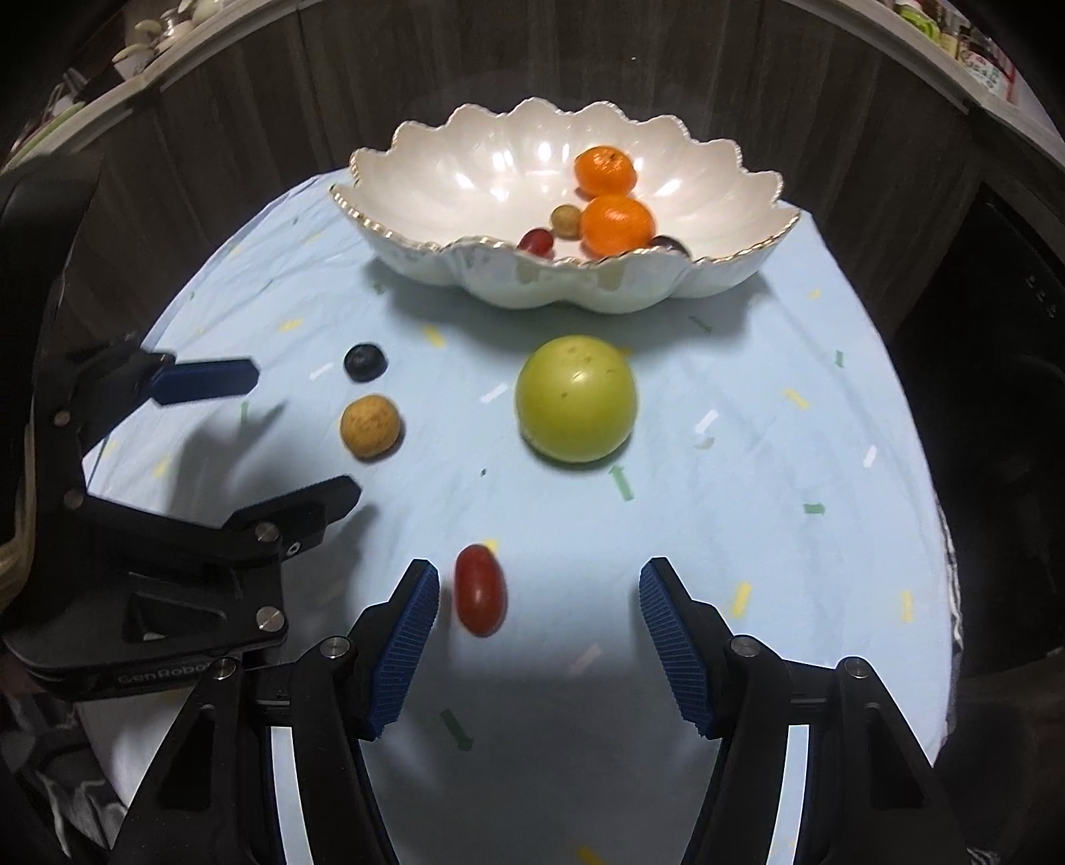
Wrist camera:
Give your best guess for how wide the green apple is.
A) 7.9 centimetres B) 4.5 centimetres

B) 4.5 centimetres

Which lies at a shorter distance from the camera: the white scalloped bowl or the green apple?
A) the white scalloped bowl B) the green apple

B) the green apple

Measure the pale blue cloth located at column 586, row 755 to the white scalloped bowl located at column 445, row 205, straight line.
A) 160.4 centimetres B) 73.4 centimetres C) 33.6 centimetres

C) 33.6 centimetres

